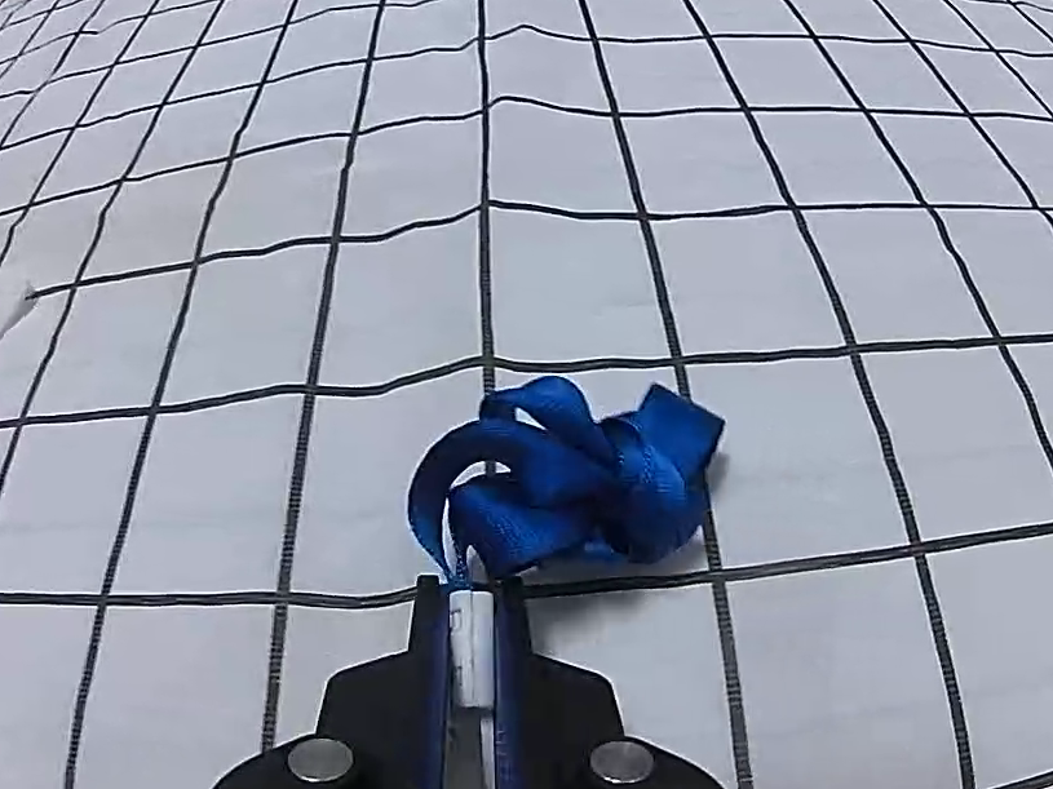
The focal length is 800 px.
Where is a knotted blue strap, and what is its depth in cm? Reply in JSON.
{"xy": [613, 490], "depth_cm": 11.9}
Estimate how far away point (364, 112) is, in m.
0.226
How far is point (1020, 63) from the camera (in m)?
0.218
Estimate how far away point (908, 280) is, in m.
0.164
